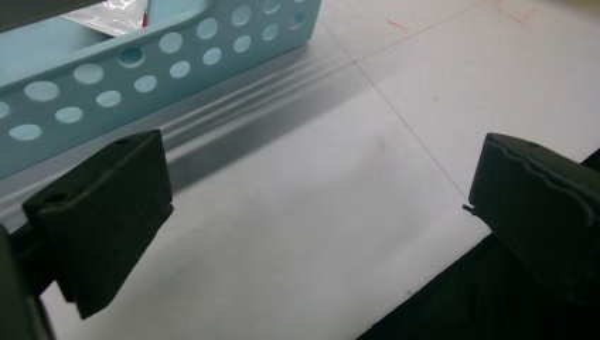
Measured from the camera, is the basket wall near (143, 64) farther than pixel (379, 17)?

nope

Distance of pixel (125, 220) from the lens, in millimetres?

68 millimetres

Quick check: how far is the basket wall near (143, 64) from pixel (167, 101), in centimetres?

2.7 centimetres

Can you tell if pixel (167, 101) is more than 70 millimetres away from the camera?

yep

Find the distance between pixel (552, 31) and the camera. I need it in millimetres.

193 millimetres

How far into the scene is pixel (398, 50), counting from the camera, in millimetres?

173 millimetres

